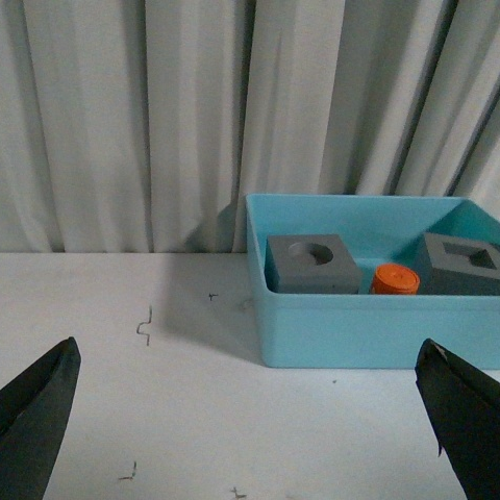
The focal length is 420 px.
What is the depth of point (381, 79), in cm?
51.3
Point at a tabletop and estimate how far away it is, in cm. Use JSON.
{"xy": [146, 326], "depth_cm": 50.0}
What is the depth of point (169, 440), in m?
0.37
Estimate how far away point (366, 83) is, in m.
0.52
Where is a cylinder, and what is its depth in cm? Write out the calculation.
Position in the image: (396, 278)
Edges: (373, 278), (419, 278)
Apparent size = 419 - 373 = 46 px
Real size ≈ 4.8 cm
Depth = focal length * real size / apparent size = 420 * 4.8 / 46 = 43.8 cm
